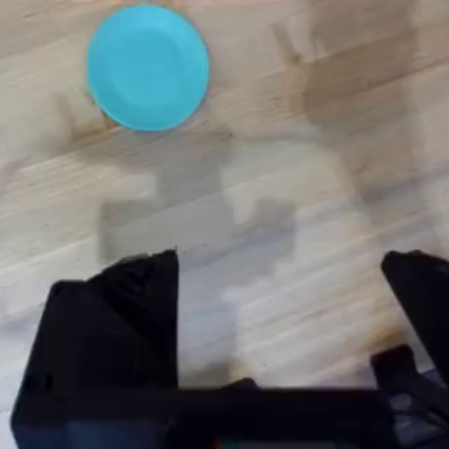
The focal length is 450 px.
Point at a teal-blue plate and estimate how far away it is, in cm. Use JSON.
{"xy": [147, 65], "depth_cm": 43.1}
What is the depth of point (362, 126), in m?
0.47
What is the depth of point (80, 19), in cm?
42.3
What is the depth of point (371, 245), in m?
0.48
